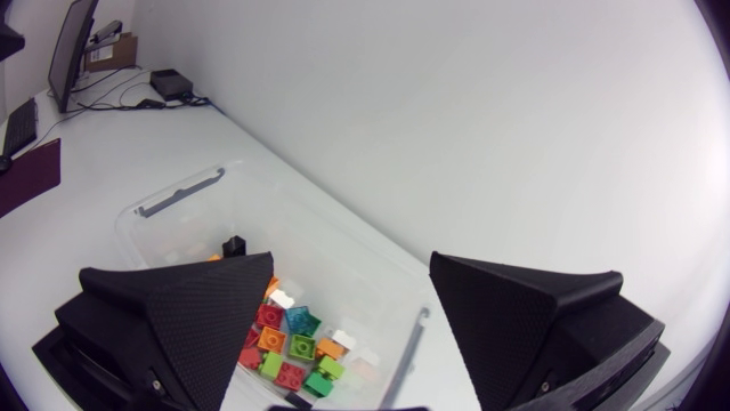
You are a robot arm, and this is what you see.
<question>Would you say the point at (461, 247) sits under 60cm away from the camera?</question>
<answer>Yes.</answer>
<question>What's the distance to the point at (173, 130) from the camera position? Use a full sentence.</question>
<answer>In this image, the depth of the point at (173, 130) is roughly 58.7cm.</answer>
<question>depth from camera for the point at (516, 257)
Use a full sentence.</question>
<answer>Seen from the camera, the point at (516, 257) lies at a depth of 43.6cm.</answer>
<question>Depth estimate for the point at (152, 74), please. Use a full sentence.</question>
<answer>The camera sees the point at (152, 74) at a depth of 71.7cm.</answer>
